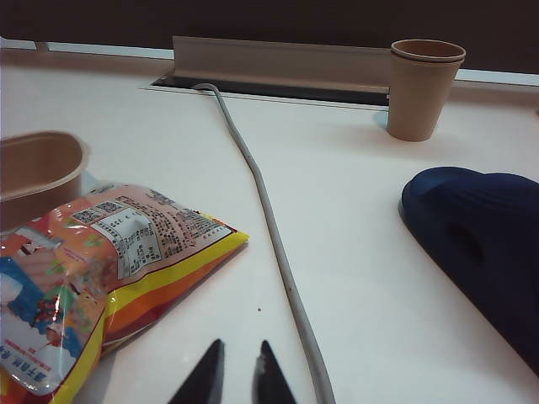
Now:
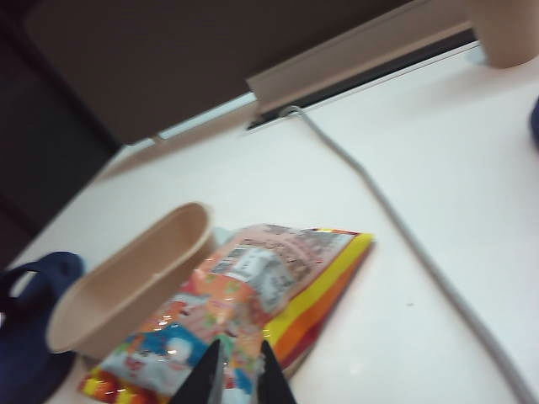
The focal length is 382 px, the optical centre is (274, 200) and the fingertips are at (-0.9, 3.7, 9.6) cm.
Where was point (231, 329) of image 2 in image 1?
[77, 285]
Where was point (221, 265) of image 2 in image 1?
[88, 214]
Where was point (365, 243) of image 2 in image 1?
[238, 242]
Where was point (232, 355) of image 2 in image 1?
[68, 312]
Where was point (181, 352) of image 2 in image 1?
[5, 292]
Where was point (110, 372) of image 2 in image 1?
out of view
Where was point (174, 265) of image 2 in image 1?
[23, 193]
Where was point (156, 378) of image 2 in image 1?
out of view
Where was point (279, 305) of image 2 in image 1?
[135, 275]
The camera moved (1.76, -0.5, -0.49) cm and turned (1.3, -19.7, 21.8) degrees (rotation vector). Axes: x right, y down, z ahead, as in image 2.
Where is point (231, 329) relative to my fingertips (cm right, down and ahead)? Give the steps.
In image 1: (77, 285)
Lens distortion: small
Without the rotation = (77, 285) rotated by (-1.3, 19.7, -21.8) degrees = (261, 324)
Shift in x = 261 - 231 = 30 px
Pixels from centre = 261 - 274 = -13 px
Depth = (focal length * move right - pixels from centre * move ahead) / shift = (382 * 1.76 - (-13) * (-0.49)) / 30 = (672.32 - 6.37) / 30 = 665.95 / 30 = 22.2 cm
Right of the camera = (x - centre x) * depth / focal length = (231 - 274) * 22.2 / 382 = -2.5 cm
Down from the camera = (y - centre y) * depth / focal length = (329 - 200) * 22.2 / 382 = 7.5 cm
From the fingertips = (right, down, depth) - fingertips = (-2.5, 7.5, 22.2) - (-0.9, 3.7, 9.6) = (-1.6, 3.8, 12.6) cm
Is that point where the fingertips would close? no
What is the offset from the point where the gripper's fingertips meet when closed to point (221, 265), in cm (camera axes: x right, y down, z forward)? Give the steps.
In image 1: (88, 214)
Lens distortion: small
Without the rotation = (88, 214) rotated by (-1.3, 19.7, -21.8) degrees = (247, 260)
Shift in x = 247 - 221 = 26 px
Pixels from centre = 247 - 274 = -27 px
Depth = (focal length * move right - pixels from centre * move ahead) / shift = (382 * 1.76 - (-27) * (-0.49)) / 26 = (672.32 - 13.23) / 26 = 659.09 / 26 = 25.3 cm
Right of the camera = (x - centre x) * depth / focal length = (221 - 274) * 25.3 / 382 = -3.5 cm
Down from the camera = (y - centre y) * depth / focal length = (265 - 200) * 25.3 / 382 = 4.3 cm
From the fingertips = (right, down, depth) - fingertips = (-3.5, 4.3, 25.3) - (-0.9, 3.7, 9.6) = (-2.6, 0.6, 15.7) cm
Is that point where the fingertips would close? no
